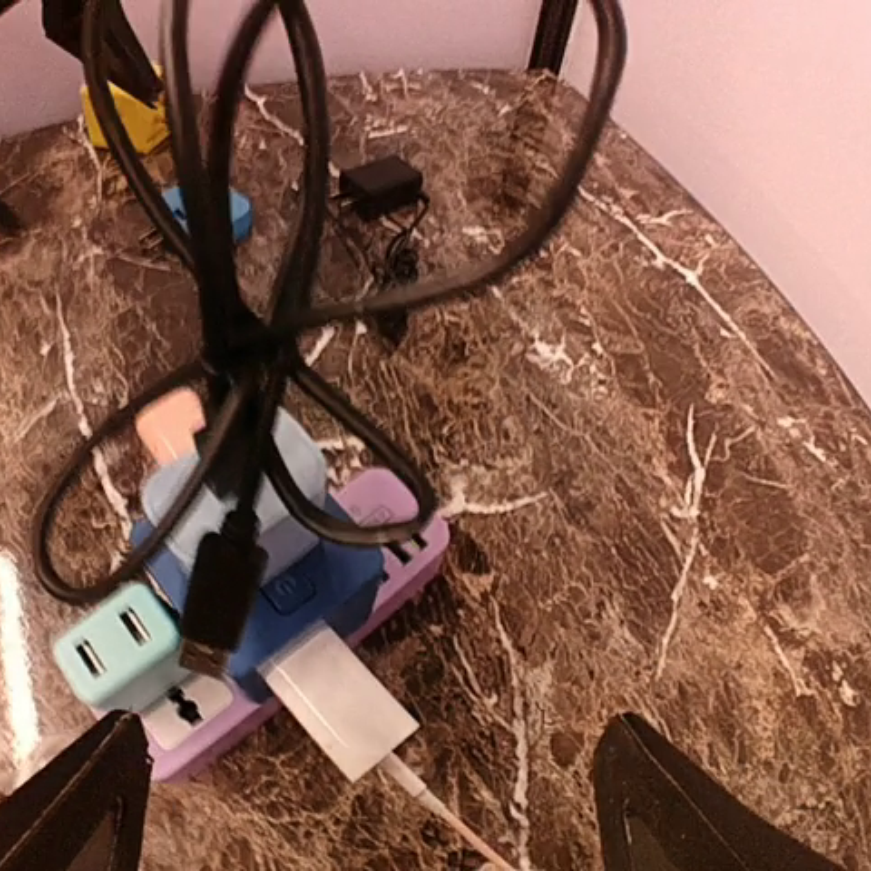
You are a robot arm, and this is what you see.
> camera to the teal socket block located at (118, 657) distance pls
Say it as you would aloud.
Seventeen centimetres
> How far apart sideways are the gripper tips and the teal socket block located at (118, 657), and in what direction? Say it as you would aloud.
Left eight centimetres
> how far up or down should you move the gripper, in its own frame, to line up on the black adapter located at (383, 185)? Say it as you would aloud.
Up seven centimetres
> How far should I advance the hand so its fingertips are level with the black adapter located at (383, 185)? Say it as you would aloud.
Thirty-seven centimetres
